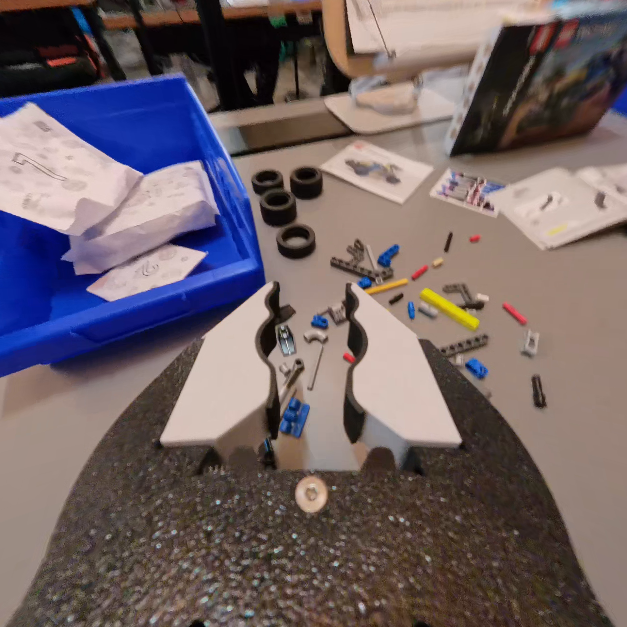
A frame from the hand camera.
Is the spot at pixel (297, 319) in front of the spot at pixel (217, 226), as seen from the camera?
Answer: Yes
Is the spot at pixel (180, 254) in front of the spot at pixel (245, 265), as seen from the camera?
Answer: No
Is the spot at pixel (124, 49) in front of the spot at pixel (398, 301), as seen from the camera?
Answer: No
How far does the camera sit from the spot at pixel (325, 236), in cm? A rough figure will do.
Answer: ~31 cm
